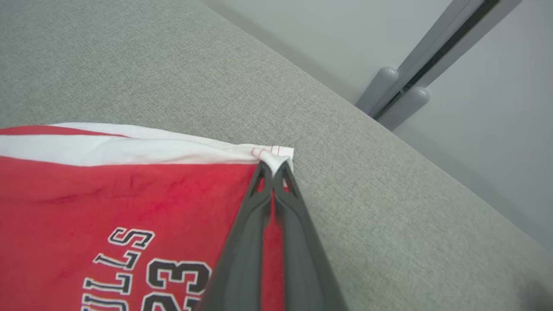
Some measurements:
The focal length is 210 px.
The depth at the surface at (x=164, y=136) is 0.171 metres.
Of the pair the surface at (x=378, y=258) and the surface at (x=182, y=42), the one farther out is the surface at (x=182, y=42).
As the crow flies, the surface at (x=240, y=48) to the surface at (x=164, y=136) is 0.138 metres.
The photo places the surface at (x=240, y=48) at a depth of 0.242 metres.
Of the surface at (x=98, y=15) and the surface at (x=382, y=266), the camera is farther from the surface at (x=98, y=15).
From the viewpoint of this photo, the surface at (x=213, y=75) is 0.214 metres away.
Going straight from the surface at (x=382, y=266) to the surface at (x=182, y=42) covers 0.286 metres.
